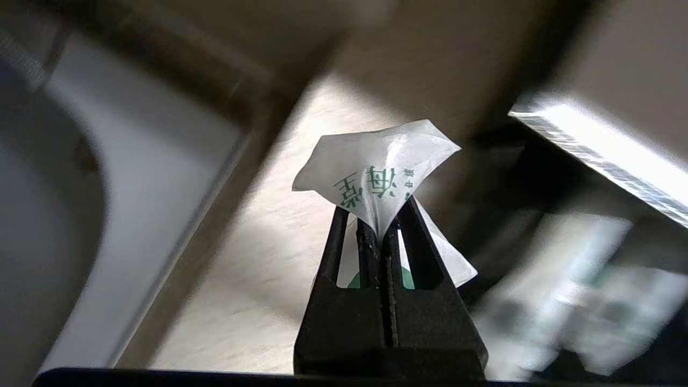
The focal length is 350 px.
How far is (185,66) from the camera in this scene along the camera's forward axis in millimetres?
455

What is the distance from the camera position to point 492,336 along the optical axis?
6.97 inches

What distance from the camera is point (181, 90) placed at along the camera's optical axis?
0.450m

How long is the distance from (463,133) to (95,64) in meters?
0.464

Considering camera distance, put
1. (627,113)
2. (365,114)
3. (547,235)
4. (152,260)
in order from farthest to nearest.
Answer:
(152,260) → (365,114) → (547,235) → (627,113)

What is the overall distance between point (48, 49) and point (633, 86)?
1.950 ft

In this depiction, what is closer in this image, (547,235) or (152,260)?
(547,235)

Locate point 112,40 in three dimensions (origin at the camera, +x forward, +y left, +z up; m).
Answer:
(0.447, 0.300, 0.206)

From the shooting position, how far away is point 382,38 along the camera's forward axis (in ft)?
0.745

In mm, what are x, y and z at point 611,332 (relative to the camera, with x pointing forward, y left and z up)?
(204, -158, -79)

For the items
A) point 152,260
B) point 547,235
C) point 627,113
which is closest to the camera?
point 627,113

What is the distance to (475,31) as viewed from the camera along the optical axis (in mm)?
232

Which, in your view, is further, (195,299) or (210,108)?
(210,108)

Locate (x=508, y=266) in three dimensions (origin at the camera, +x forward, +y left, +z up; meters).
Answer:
(0.199, -0.094, -0.038)

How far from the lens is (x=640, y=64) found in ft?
0.570

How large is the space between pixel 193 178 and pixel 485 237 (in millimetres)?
364

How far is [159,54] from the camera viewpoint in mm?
453

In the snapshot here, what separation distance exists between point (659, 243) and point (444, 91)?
0.155 meters

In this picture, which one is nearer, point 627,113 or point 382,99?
point 627,113

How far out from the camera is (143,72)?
44.6 centimetres

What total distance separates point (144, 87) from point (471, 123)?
0.410 meters

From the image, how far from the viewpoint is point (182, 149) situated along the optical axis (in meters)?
0.444

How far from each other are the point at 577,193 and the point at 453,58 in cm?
11.4
